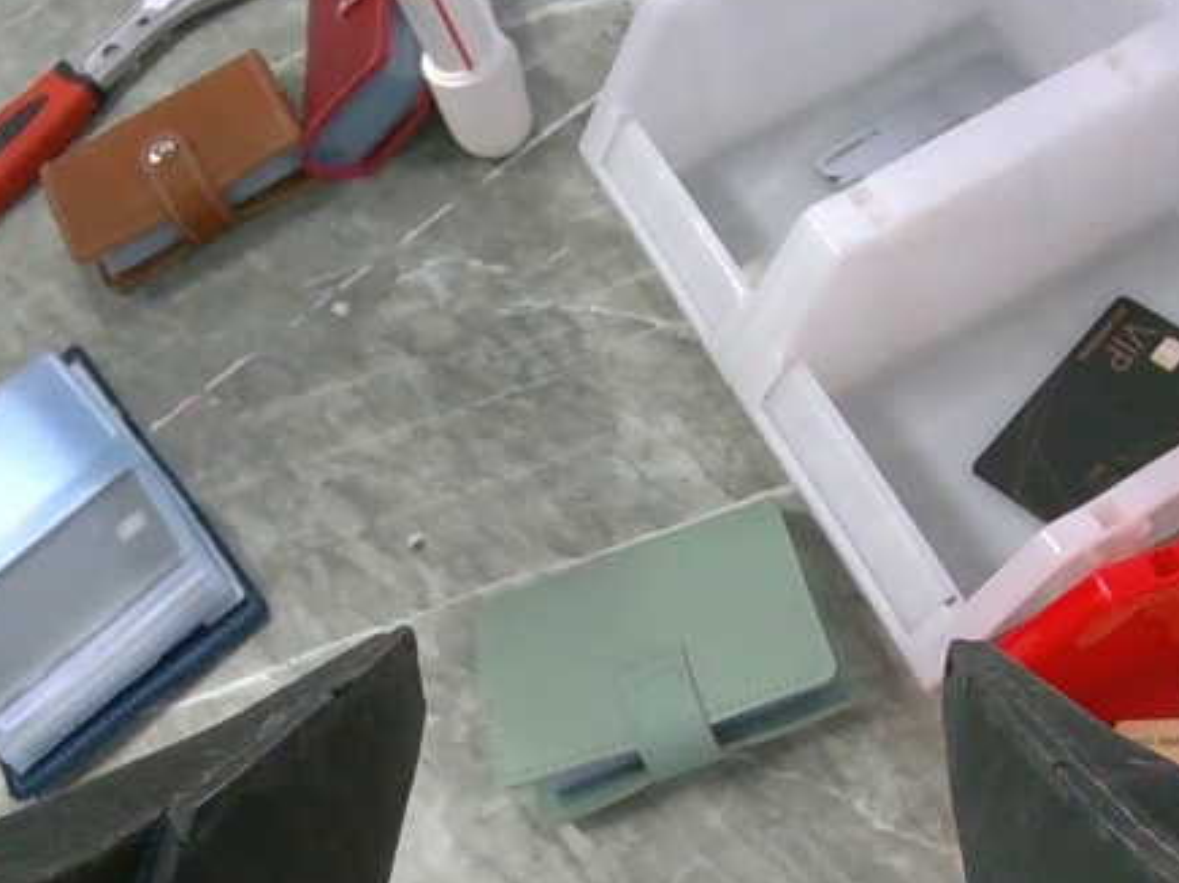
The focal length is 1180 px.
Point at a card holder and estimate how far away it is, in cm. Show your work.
Pixel: (193, 166)
Opposite edges: (64, 238), (291, 112)
Apparent span = √((291 - 64)² + (238 - 112)²) = 260 px
True span ≈ 10.4 cm
Distance = focal length · true span / apparent span = 1180 · 10.4 / 260 = 47.2 cm
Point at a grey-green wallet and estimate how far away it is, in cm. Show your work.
Pixel: (654, 659)
Opposite edges: (490, 727), (810, 595)
Apparent span = √((810 - 490)² + (727 - 595)²) = 346 px
True span ≈ 10.3 cm
Distance = focal length · true span / apparent span = 1180 · 10.3 / 346 = 35.1 cm
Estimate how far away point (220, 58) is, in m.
0.540
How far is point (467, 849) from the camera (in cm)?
37.0
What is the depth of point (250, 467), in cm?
44.4
